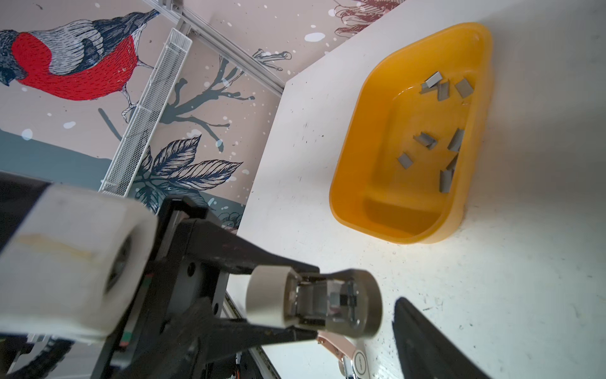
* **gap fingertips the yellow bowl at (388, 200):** 0.253 m
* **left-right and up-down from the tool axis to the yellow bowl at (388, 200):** Right: 0.129 m, then down: 0.070 m
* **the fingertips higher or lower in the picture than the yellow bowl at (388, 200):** Lower
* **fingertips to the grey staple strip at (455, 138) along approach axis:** 0.196 m
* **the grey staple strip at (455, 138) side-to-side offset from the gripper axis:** Right: 0.193 m
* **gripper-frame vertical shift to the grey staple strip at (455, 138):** Up: 0.018 m
